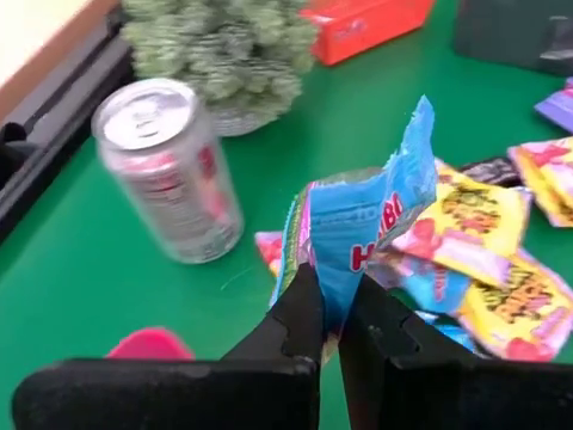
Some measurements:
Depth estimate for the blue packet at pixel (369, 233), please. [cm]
8.1

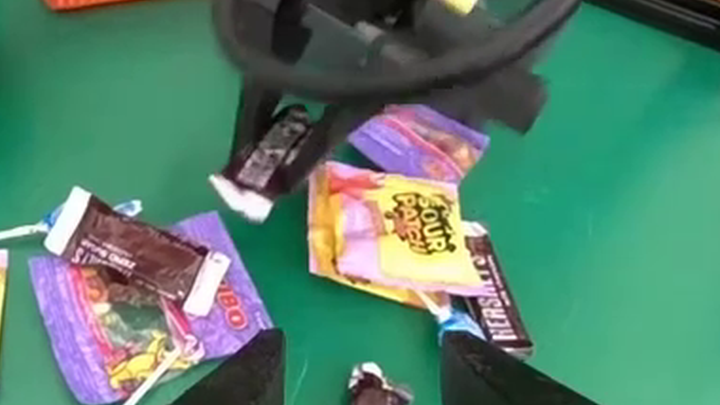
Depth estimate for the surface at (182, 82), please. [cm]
37.3

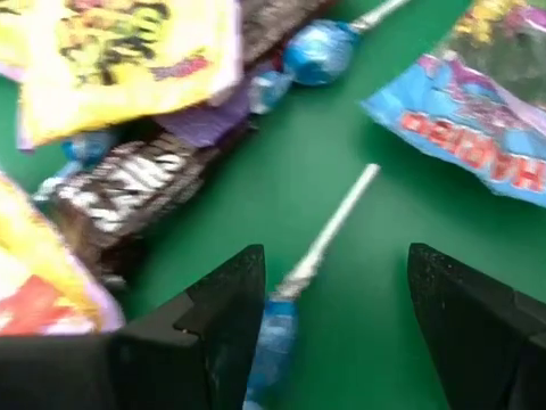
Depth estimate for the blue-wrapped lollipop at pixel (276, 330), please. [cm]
11.0

